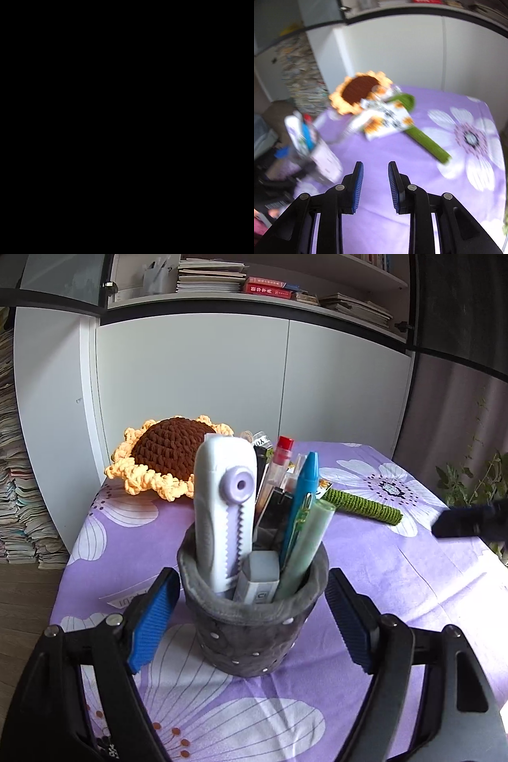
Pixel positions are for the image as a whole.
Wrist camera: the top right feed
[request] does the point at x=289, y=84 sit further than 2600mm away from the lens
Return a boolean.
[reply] false
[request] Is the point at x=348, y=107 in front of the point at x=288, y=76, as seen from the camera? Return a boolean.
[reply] true
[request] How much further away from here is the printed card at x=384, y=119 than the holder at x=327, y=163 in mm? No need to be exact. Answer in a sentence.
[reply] It's 97mm deeper.
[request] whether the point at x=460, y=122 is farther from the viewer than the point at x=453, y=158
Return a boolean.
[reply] true
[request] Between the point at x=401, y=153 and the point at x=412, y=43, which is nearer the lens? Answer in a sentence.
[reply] The point at x=401, y=153 is closer to the camera.
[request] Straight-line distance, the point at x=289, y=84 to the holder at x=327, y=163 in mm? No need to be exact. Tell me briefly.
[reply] approx 1525mm
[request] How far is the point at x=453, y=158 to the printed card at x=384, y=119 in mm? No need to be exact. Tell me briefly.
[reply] Estimated: 181mm.
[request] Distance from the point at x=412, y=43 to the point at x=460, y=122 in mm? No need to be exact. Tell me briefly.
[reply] Roughly 443mm in a straight line.
